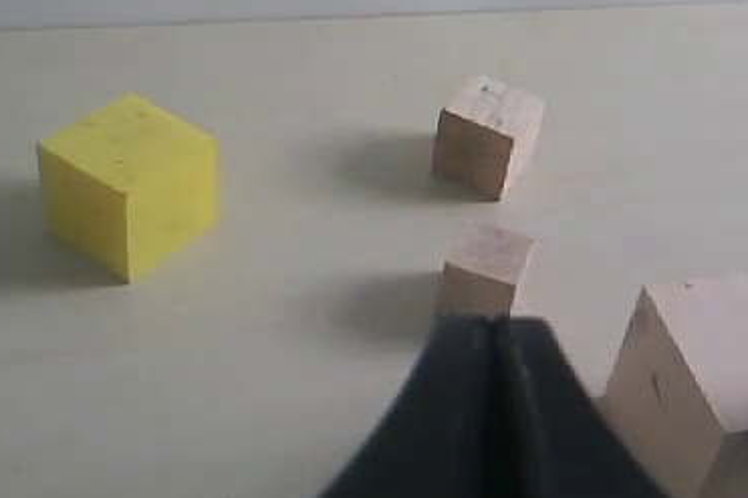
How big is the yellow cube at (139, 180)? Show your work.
True size ~ 9.5 cm
Edge pixels: (50, 231), (214, 139)
Apparent size = sqrt((214 - 50)**2 + (231 - 139)**2) = 188 px
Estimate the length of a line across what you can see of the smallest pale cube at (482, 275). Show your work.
True size ~ 3.7 cm
Edge pixels: (447, 263), (517, 287)
Apparent size = sqrt((517 - 447)**2 + (287 - 263)**2) = 74 px
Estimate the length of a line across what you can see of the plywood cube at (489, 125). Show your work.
True size ~ 6.5 cm
Edge pixels: (465, 183), (507, 85)
Apparent size = sqrt((507 - 465)**2 + (183 - 85)**2) = 107 px
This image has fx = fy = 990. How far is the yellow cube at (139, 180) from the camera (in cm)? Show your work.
Distance = focal length * true size / apparent size = 990 * 9.5 / 188 = 50.0 cm
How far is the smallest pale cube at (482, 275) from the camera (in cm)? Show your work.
Distance = focal length * true size / apparent size = 990 * 3.7 / 74 = 49.5 cm
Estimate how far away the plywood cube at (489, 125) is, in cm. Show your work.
Distance = focal length * true size / apparent size = 990 * 6.5 / 107 = 60.1 cm
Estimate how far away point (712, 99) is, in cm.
73.0
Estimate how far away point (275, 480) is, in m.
0.43
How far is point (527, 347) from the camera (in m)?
0.11
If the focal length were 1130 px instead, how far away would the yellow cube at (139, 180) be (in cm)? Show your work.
Distance = focal length * true size / apparent size = 1130 * 9.5 / 188 = 57.1 cm
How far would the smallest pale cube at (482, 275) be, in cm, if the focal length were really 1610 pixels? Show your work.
Distance = focal length * true size / apparent size = 1610 * 3.7 / 74 = 80.5 cm
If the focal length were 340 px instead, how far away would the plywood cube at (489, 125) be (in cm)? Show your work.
Distance = focal length * true size / apparent size = 340 * 6.5 / 107 = 20.7 cm
